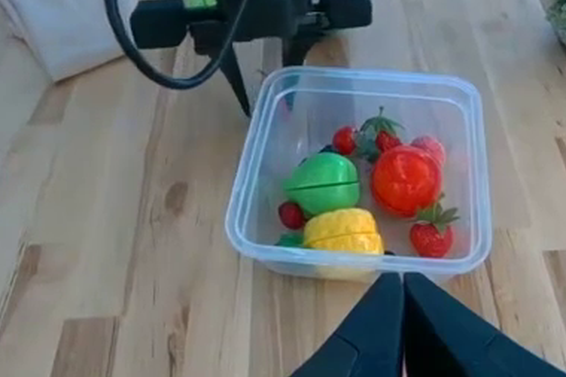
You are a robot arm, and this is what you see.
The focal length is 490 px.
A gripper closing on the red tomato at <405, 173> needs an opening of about 53mm.
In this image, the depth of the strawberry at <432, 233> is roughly 357mm.
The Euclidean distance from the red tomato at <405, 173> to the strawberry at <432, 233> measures 48mm.
